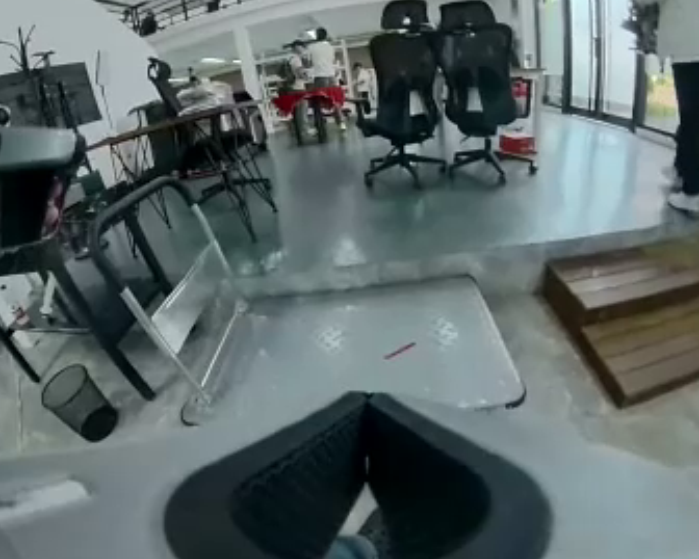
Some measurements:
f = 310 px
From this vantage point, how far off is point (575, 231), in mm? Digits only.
1276
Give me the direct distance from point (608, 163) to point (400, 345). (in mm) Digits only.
2376
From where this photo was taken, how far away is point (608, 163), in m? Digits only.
1.964
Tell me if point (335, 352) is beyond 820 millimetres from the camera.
yes
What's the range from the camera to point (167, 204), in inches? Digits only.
109.3
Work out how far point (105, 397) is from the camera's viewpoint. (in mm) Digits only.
1183
